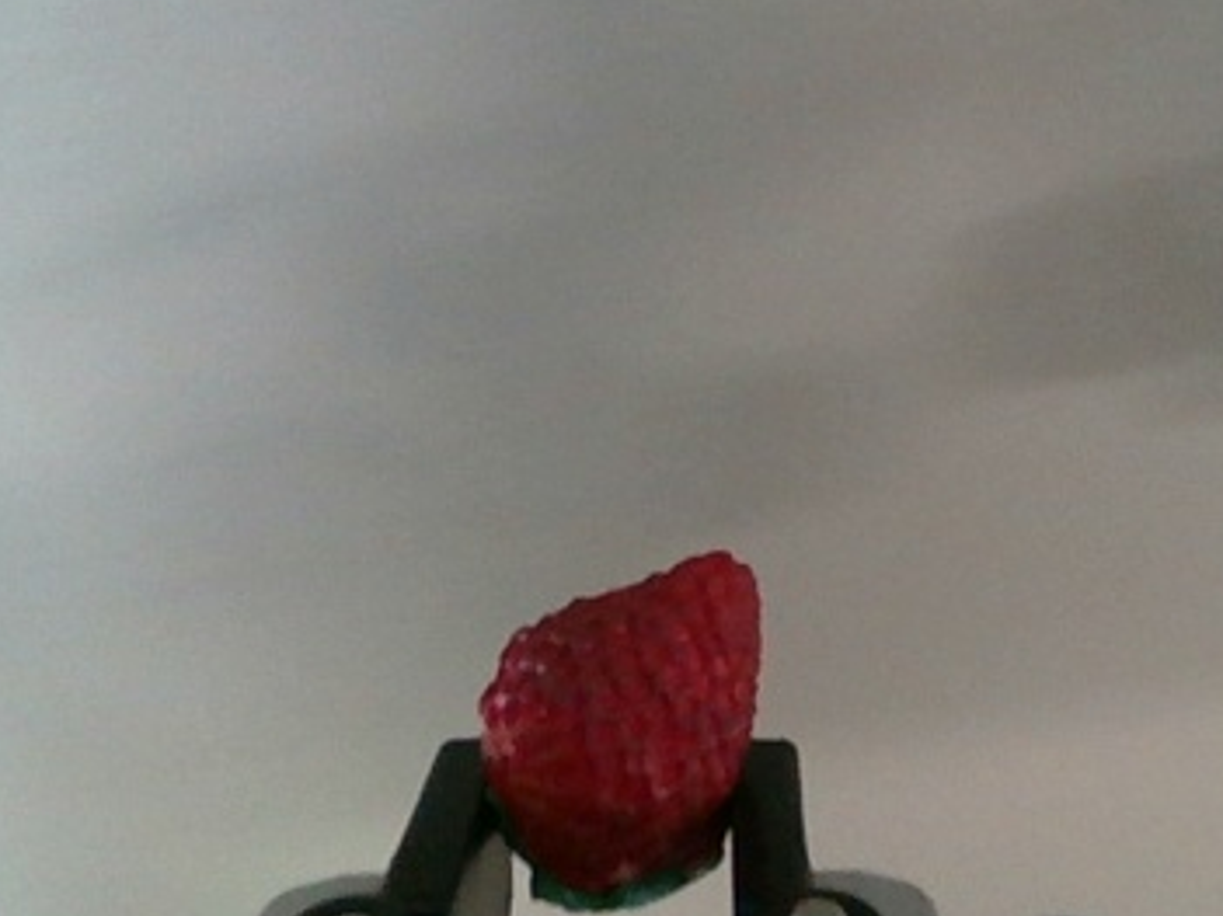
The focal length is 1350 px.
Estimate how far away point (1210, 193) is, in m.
0.183
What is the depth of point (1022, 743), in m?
0.259
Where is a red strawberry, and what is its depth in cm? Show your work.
Pixel: (621, 698)
Endpoints: (590, 595), (692, 873)
Size in pixels = √((692 - 590)² + (873 - 595)²) = 296 px
True size ≈ 3.2 cm
Distance = focal length × true size / size in pixels = 1350 × 3.2 / 296 = 14.6 cm
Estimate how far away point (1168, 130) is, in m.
0.180
